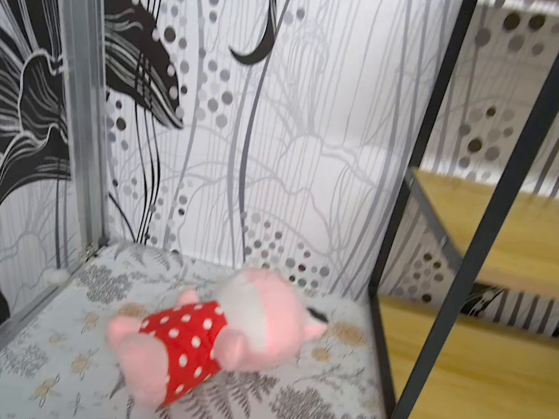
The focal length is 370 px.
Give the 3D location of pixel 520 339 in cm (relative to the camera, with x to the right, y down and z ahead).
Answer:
(30.2, 15.7, 50.2)

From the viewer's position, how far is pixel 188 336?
0.965 feet

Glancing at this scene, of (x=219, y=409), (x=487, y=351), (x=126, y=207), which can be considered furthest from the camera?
(x=126, y=207)

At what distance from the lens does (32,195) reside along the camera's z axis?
1.324ft

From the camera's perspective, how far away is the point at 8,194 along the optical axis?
372 millimetres

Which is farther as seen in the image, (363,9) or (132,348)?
(363,9)

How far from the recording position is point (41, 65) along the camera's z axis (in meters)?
0.386

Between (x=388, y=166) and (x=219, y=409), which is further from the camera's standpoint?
(x=388, y=166)

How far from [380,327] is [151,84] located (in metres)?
0.392

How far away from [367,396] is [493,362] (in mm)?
175

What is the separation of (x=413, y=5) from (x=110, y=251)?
0.437m

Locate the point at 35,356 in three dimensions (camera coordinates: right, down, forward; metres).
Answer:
(-0.228, 0.128, 0.318)

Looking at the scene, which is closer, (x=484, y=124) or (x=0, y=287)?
(x=0, y=287)

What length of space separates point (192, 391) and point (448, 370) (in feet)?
0.902

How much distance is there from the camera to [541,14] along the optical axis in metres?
0.403

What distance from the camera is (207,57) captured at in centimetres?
44.5

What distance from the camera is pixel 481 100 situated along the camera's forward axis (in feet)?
1.427

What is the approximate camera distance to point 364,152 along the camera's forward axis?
466 mm

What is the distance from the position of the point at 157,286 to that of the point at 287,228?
0.184 metres

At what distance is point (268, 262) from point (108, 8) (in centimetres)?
35.8

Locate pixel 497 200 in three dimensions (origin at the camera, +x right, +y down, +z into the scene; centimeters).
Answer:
(13.5, -0.4, 25.5)

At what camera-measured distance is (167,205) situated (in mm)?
517

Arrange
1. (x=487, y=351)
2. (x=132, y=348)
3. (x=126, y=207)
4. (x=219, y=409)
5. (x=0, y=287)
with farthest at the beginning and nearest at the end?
1. (x=126, y=207)
2. (x=487, y=351)
3. (x=0, y=287)
4. (x=219, y=409)
5. (x=132, y=348)
